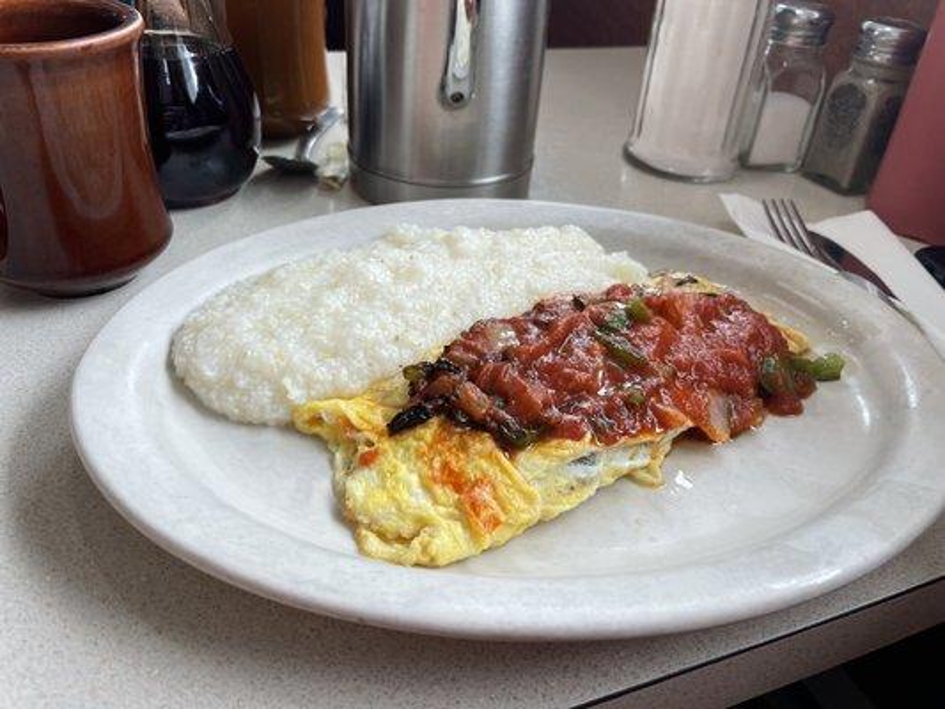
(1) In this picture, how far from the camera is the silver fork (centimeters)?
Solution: 62.1 centimeters
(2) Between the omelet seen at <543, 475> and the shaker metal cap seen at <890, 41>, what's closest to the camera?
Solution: the omelet
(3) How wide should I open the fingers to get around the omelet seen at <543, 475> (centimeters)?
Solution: 7.8 centimeters
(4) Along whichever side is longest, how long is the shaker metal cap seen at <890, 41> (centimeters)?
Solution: 3.5 centimeters
